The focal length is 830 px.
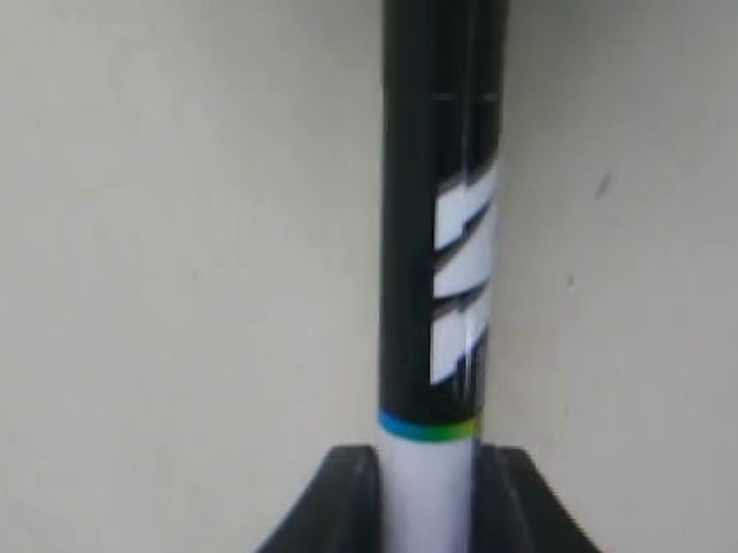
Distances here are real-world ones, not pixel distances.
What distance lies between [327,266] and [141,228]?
0.03 metres

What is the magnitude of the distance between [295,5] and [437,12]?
0.124 ft

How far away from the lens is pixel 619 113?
12.0 cm

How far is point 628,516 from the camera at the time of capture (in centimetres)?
15.2

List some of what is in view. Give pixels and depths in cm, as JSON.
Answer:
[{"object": "marker", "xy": [442, 203], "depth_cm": 9.8}]

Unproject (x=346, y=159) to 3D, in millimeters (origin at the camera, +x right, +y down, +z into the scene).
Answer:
(-4, -19, 133)

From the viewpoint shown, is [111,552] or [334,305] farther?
[111,552]

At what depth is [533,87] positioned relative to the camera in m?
0.12

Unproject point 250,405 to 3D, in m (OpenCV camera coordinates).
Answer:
(-0.022, 0.024, 0.158)

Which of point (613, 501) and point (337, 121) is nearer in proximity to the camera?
point (337, 121)

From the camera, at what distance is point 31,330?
16.0 centimetres

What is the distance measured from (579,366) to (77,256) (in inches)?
3.50

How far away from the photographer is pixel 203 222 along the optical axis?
0.14 meters

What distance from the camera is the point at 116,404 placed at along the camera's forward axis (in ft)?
0.54

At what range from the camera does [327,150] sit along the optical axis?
13.3 centimetres

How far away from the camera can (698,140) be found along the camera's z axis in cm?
12.0

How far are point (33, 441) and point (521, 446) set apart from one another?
97 mm

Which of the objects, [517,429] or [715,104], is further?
[517,429]
